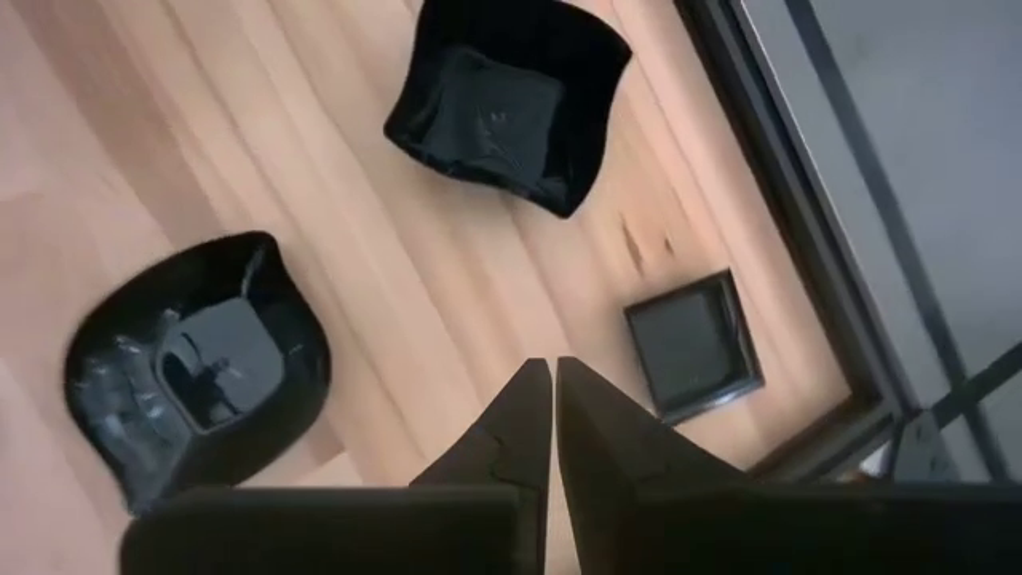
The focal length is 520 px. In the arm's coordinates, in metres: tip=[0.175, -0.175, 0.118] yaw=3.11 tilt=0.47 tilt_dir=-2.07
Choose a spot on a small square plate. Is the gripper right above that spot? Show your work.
Small square plate: pixel (690, 329)
Going straight down, the gripper lands at: (465, 346)
Offset right in the image ≈ 0.111 m
Offset up in the image ≈ 0.008 m
Image right, in the arm's axes = (cos(yaw), sin(yaw)) = (cos(3.11), sin(3.11)) = (-1.000, 0.032)
Image up, in the arm's axes = (-sin(yaw), cos(yaw)) = (-0.032, -1.000)
Move = offset right × image right + offset up × image up = 0.111 × (-1.000, 0.032) + 0.008 × (-0.032, -1.000) = (-0.111, -0.004) m
Goal = tip + move = (0.175, -0.175) + (-0.111, -0.004) = (0.064, -0.179) m
Distance to move = √((-0.111)² + (-0.004)²) = 0.111 m
Lined up (within 0.02 m)? 0.111 ≥ 0.02, so no
